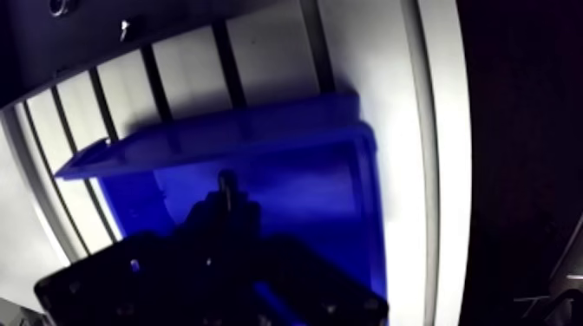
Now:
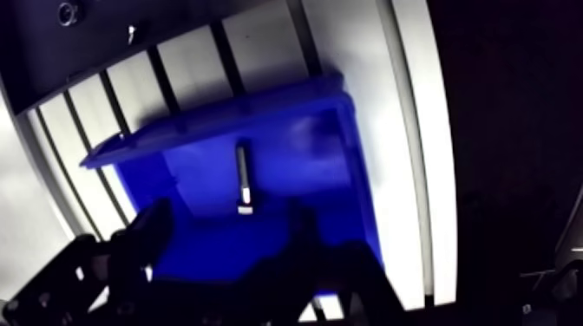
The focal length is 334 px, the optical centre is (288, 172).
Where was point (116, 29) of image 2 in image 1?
[109, 23]
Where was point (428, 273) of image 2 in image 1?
[430, 308]
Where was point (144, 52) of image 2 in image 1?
[137, 51]
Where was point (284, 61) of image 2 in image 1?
[292, 73]
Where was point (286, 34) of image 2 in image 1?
[298, 42]
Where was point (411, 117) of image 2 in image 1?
[430, 147]
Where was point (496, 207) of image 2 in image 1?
[494, 231]
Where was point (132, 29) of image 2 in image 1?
[125, 24]
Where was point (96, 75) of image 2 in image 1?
[85, 72]
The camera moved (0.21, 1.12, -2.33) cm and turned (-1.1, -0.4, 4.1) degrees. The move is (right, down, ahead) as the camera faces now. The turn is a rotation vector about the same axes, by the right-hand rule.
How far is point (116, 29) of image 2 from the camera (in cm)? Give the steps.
Same point in image 1: (109, 23)
Lens distortion: too large to triangulate
Depth by eye ≈ 19.1 cm
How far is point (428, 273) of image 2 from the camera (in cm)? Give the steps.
Same point in image 1: (430, 308)
Lens distortion: too large to triangulate
Depth by eye ≈ 25.3 cm
